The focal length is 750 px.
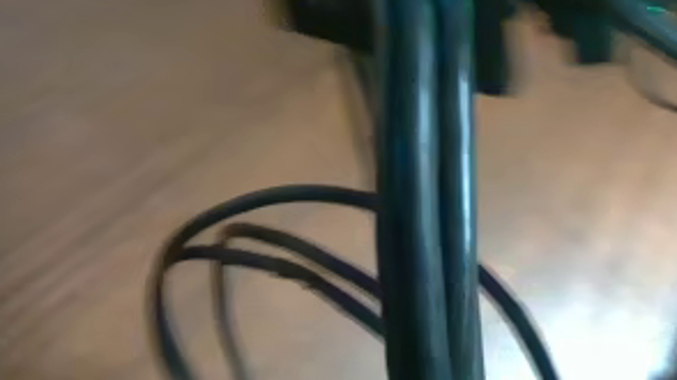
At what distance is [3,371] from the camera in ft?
1.226

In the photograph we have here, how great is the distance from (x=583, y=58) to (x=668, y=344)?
368mm

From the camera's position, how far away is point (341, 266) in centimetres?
45.3

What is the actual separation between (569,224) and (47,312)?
13.26 inches

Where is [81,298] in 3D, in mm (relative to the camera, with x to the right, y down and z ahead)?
(-126, 54, 401)

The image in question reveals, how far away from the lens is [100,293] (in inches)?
15.93

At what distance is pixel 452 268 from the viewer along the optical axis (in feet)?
0.261

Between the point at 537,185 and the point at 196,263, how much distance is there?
0.251m

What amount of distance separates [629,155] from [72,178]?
1.339 feet

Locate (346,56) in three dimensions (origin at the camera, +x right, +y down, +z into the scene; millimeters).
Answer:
(8, -94, 533)

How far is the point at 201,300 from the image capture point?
0.418 metres

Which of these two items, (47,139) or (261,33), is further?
(261,33)

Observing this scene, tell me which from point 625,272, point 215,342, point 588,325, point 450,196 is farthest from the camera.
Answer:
point 625,272

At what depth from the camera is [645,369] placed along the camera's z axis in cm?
48.0

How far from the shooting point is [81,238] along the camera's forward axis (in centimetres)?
41.7

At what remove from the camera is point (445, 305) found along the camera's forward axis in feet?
0.259

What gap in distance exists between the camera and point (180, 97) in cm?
48.0

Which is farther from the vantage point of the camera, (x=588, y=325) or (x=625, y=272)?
(x=625, y=272)

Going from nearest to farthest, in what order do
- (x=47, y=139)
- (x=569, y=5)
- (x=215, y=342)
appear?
(x=569, y=5) < (x=215, y=342) < (x=47, y=139)

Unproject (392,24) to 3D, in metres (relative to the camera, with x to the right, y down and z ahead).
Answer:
(0.006, -0.018, 0.083)

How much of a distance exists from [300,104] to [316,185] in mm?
62

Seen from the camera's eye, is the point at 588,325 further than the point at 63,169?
Yes

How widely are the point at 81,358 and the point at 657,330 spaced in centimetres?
36.5
